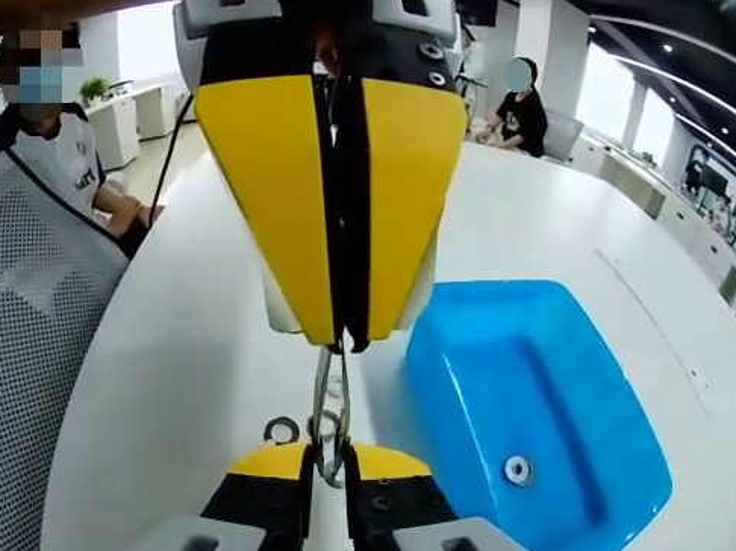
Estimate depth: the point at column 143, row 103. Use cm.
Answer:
266.6 centimetres
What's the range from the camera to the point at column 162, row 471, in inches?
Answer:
4.5 inches
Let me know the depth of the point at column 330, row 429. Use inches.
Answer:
6.0 inches
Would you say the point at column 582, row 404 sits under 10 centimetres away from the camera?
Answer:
no
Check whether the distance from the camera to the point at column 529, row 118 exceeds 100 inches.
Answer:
no
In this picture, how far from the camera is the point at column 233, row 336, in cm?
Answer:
19.1 centimetres
